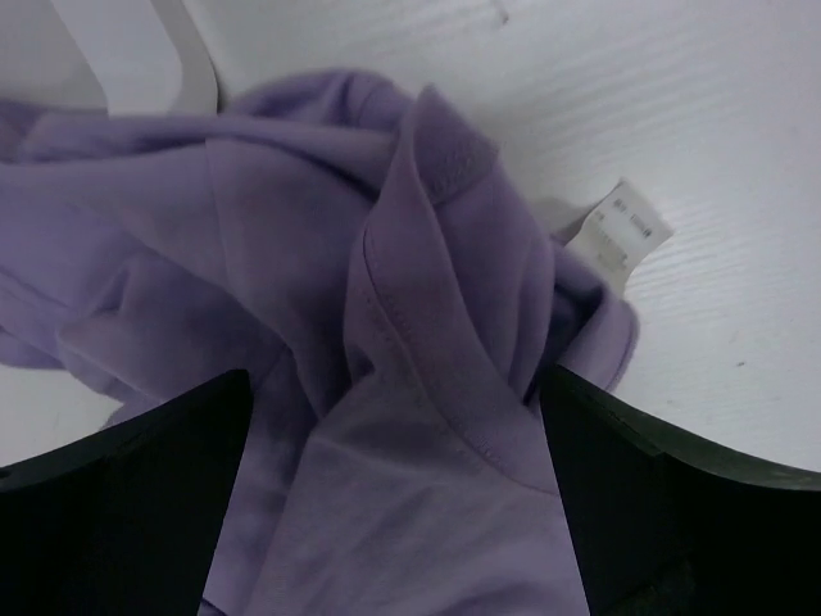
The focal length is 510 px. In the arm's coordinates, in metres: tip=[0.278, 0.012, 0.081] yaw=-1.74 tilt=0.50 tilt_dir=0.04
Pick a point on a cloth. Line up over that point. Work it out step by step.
Cloth: at (326, 238)
Going straight down, the gripper lands at: (395, 377)
Offset right in the picture ≈ -0.019 m
Offset up in the picture ≈ 0.040 m
Picture right, in the arm's axes = (cos(yaw), sin(yaw)) = (cos(-1.74), sin(-1.74)) = (-0.168, -0.986)
Picture up, in the arm's axes = (-sin(yaw), cos(yaw)) = (0.986, -0.168)
Move = offset right × picture right + offset up × picture up = -0.019 × (-0.168, -0.986) + 0.040 × (0.986, -0.168) = (0.043, 0.012) m
Goal = tip + move = (0.278, 0.012) + (0.043, 0.012) = (0.321, 0.024) m
Distance to move = √(0.043² + 0.012²) = 0.045 m
Already lined up (within 0.02 m)? 0.045 ≥ 0.02, so no
